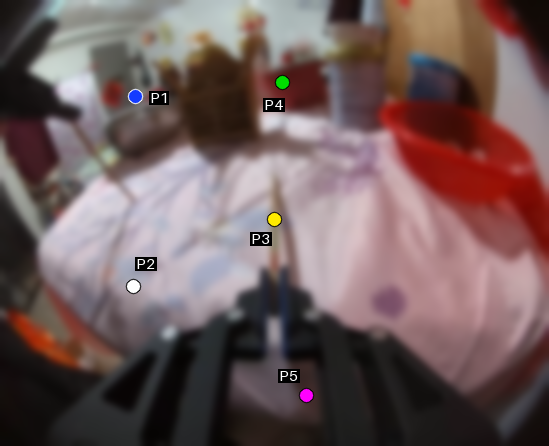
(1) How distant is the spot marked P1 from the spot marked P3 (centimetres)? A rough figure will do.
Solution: approx. 353 cm
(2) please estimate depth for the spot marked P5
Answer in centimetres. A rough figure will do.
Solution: approx. 9 cm
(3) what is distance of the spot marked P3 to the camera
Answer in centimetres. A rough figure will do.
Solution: approx. 19 cm
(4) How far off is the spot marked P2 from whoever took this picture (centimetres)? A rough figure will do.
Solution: approx. 15 cm
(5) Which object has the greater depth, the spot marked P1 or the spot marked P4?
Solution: the spot marked P1
